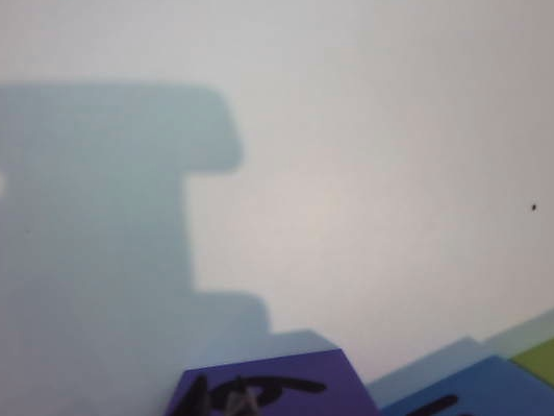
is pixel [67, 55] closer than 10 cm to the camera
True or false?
False
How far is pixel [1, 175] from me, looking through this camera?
The camera is 14.3 cm from pixel [1, 175].
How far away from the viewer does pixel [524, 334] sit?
15.1 cm.
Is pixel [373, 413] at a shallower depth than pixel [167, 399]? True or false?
True
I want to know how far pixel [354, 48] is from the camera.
The camera is 14.7 cm from pixel [354, 48].
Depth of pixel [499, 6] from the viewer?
14.9 cm, roughly.
